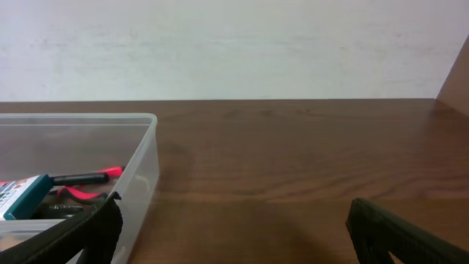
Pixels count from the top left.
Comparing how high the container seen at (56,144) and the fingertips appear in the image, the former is higher.
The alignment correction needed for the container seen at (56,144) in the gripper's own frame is 0.25 m left and 0.09 m down.
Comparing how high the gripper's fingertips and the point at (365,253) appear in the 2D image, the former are higher.
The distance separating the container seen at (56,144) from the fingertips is 0.35 m.
